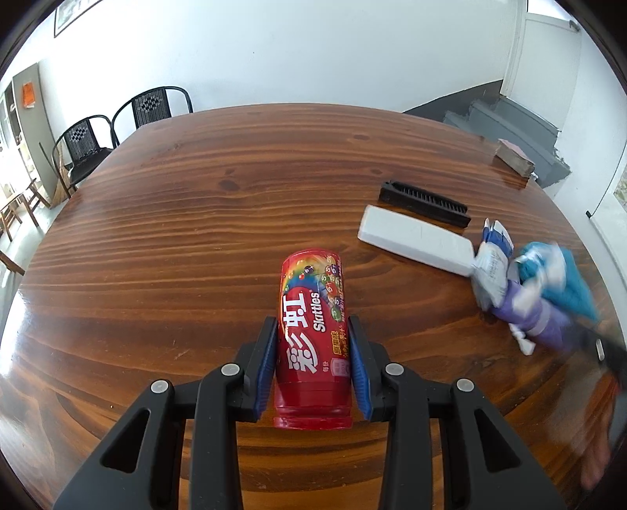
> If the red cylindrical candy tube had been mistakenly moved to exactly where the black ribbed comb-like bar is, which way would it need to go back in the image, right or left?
left
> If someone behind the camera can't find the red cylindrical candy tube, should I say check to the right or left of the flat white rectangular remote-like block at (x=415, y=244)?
left
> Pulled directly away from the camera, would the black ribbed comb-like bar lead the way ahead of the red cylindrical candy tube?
yes
